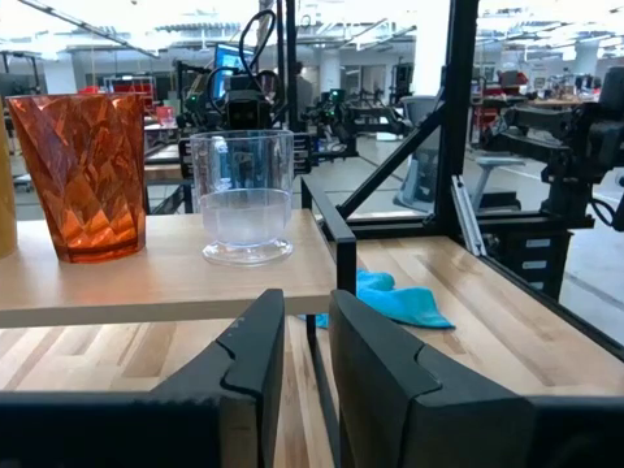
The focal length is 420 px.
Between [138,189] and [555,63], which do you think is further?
[555,63]

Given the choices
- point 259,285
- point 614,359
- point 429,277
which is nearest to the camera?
point 259,285

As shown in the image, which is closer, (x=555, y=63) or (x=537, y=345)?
(x=537, y=345)

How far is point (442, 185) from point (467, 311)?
318mm

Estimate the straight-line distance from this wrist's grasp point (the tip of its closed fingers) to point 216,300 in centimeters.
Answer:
13.2

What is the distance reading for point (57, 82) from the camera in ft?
13.10

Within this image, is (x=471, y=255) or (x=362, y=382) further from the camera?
(x=471, y=255)

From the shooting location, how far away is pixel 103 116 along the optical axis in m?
0.26

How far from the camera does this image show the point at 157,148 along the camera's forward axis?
7.035 feet

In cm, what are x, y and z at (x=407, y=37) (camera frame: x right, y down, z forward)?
(88.0, -183.3, 400.8)

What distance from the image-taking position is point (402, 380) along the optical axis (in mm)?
64

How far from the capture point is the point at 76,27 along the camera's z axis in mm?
3840

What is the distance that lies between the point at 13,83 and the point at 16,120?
15.827ft

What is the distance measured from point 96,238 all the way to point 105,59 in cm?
451.1

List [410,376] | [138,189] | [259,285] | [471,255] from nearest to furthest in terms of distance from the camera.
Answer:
1. [410,376]
2. [259,285]
3. [138,189]
4. [471,255]

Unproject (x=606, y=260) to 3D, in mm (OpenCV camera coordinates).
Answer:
(1722, 158, 2613)

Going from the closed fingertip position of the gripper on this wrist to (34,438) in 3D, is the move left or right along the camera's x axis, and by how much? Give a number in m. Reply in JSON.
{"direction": "left", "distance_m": 0.023}

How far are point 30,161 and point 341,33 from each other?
410.3cm

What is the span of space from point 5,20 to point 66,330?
15.510ft

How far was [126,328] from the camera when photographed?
1.568ft

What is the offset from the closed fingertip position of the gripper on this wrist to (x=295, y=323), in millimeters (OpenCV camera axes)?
(-21, 86, 392)

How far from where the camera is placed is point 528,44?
4.03m

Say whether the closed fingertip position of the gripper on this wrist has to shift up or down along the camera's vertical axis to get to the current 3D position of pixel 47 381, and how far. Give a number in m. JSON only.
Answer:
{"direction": "down", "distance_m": 0.122}

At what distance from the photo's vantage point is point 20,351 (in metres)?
0.42

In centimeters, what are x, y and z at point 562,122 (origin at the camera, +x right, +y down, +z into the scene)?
(46.9, -20.9, 83.3)

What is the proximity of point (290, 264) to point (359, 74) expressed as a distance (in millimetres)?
4152

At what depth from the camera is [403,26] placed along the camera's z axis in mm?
3950
